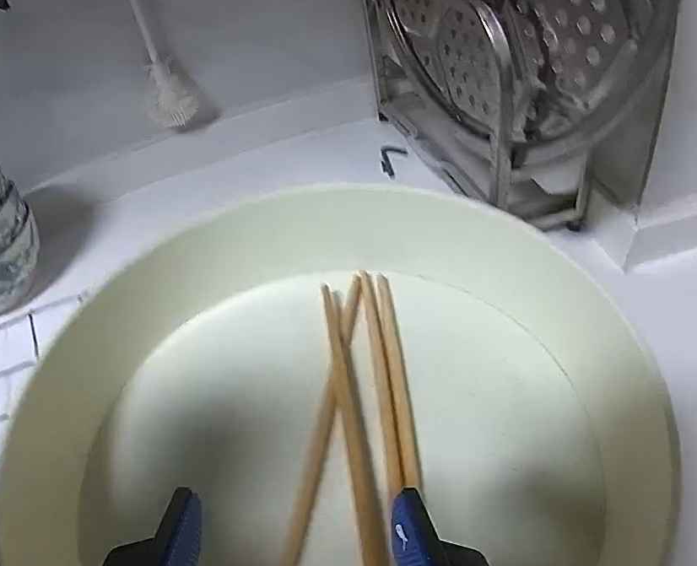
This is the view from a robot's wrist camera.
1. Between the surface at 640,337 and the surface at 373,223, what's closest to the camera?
The surface at 640,337 is nearer the lens.
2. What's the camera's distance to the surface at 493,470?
About 222 mm from the camera.
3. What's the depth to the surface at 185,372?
Estimated at 280 mm.
